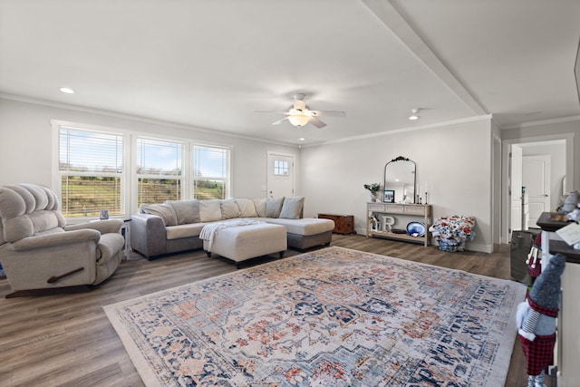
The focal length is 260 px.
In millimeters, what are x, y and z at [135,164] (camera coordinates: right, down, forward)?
(-2879, -540, 4758)

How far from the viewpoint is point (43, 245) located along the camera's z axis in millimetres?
2578

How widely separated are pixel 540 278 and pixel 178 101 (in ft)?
14.3

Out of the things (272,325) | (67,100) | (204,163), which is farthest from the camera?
(204,163)

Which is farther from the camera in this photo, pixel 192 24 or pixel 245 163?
pixel 245 163

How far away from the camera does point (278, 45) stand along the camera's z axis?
2377 mm

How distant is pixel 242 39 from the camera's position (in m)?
2.28

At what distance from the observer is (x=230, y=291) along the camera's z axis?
2.73m

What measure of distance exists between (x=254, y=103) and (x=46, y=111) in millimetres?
3150

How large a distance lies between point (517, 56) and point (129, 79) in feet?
14.0

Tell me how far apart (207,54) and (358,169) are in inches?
186

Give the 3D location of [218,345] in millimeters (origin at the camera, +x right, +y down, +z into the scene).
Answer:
(-498, 1065, 1787)

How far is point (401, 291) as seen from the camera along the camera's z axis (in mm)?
2734

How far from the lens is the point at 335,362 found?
1.61m

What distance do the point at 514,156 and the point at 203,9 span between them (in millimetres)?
6433

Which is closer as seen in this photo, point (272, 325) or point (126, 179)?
point (272, 325)

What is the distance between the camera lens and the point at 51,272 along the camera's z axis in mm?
2629

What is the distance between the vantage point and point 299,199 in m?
5.44

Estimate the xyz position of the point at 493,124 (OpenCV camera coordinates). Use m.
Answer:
(3.75, -1.27, 4.70)

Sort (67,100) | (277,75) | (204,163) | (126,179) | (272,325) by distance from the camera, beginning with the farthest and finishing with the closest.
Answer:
(204,163) → (126,179) → (67,100) → (277,75) → (272,325)

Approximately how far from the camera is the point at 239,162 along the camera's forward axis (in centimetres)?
631

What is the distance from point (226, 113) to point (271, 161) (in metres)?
2.63
